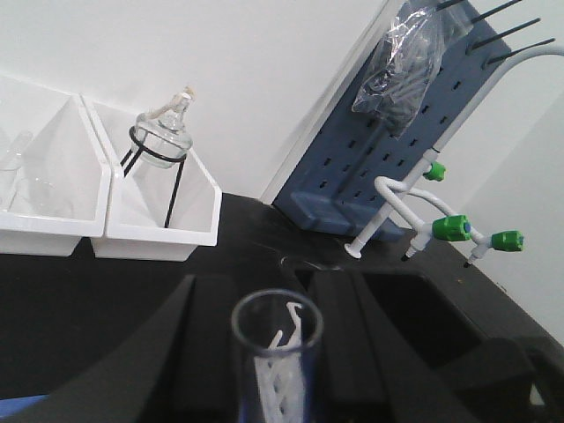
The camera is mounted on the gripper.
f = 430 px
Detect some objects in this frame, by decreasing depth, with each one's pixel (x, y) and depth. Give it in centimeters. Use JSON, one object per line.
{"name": "blue plastic object", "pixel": [331, 189], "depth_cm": 101.4}
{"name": "white pipe faucet", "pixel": [354, 248], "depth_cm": 97.0}
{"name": "clear plastic bag", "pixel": [401, 70], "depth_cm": 78.5}
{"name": "white plastic bin", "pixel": [138, 202], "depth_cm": 68.2}
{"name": "white plastic bin", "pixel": [64, 152], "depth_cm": 56.7}

